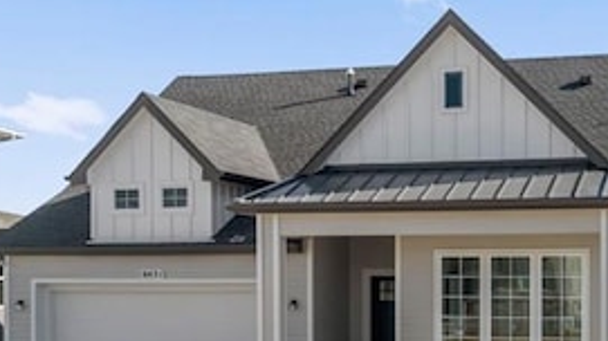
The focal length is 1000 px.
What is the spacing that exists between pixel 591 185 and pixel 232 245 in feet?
19.0

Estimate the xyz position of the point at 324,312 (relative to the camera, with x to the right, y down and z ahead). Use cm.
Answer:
(34, 235, 1643)

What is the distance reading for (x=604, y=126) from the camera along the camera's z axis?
695 inches

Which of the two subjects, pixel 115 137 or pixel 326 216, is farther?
pixel 115 137

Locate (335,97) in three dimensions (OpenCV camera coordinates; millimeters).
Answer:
(660, -1486, 20818)

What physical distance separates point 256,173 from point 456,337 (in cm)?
480

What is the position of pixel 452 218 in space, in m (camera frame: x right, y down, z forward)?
(2.04, 0.66, 13.71)

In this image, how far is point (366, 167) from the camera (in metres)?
15.6

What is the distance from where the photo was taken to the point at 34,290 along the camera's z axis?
17355 millimetres

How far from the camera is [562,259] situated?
14452 mm

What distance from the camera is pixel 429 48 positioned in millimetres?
15172

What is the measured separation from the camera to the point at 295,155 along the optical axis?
62.1ft

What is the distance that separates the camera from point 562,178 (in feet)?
45.3

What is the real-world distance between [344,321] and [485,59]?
17.4 feet

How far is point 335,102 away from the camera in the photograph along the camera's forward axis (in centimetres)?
2062

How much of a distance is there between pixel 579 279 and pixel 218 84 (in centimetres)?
1035

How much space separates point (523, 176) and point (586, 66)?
697 cm

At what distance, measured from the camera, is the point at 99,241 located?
56.1 feet

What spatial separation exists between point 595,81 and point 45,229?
35.1 feet
